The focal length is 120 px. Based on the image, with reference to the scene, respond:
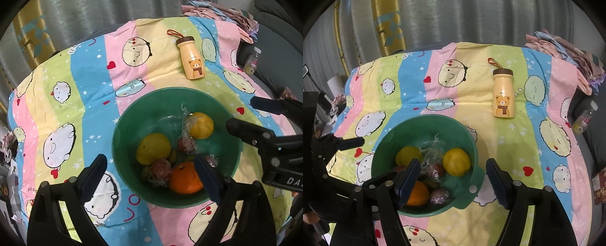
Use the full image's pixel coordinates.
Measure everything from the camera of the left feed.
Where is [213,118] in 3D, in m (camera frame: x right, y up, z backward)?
(0.123, 0.011, -0.211)

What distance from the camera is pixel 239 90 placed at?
0.312m

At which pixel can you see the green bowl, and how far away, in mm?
[129,132], 214 mm

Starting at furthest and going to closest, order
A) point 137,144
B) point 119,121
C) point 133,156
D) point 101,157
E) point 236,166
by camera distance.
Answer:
point 137,144 → point 133,156 → point 119,121 → point 236,166 → point 101,157

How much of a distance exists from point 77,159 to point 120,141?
0.154 meters

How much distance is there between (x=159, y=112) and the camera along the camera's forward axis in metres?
0.246

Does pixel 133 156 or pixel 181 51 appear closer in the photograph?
pixel 133 156

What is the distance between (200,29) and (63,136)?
24.28 inches

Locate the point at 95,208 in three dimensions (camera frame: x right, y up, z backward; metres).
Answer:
(-0.118, -0.177, -0.171)

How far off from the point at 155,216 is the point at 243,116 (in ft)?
1.062

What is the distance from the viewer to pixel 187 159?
200mm

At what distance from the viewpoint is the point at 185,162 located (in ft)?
0.579

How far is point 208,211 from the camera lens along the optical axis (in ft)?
0.487

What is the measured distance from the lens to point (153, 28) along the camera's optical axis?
282mm

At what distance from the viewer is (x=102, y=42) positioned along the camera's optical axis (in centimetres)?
27.3

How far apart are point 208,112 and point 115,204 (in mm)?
260

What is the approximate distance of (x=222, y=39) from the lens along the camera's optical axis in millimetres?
332

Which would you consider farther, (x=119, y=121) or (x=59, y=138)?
(x=59, y=138)
